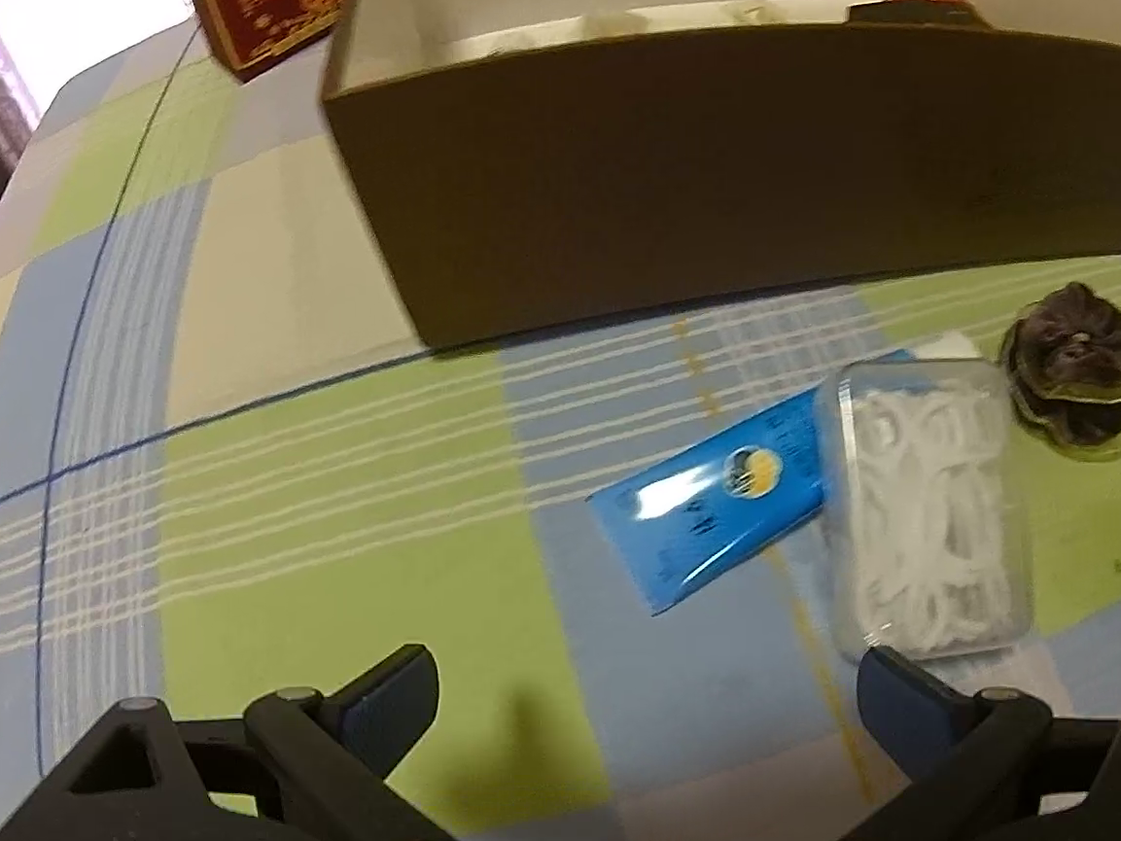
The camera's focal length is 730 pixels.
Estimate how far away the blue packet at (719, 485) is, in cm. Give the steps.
Physical size ≈ 4.1 cm
Opposite edges: (699, 443), (753, 554)
Size in pixels = √((753 - 699)² + (554 - 443)²) = 123 px
Depth = focal length · physical size / size in pixels = 730 · 4.1 / 123 = 24.3 cm
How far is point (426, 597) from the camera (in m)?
0.225
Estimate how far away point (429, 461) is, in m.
0.248
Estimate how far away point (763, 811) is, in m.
0.191
